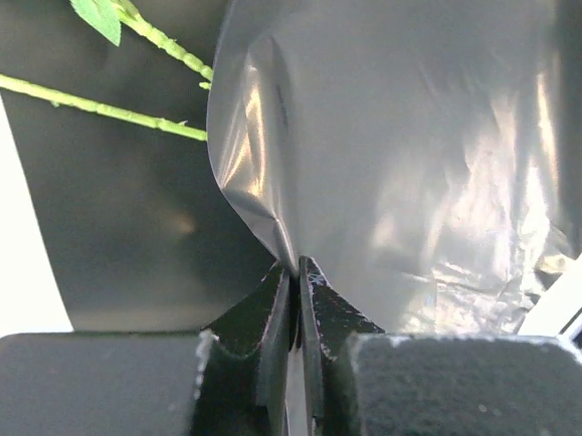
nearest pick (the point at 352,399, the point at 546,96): the point at 352,399
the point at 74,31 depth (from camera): 0.167m
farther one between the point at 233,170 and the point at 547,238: the point at 547,238
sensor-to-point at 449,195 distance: 0.236m
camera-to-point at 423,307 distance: 0.249m
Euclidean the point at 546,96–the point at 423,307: 0.150m
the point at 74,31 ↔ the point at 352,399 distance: 0.191m
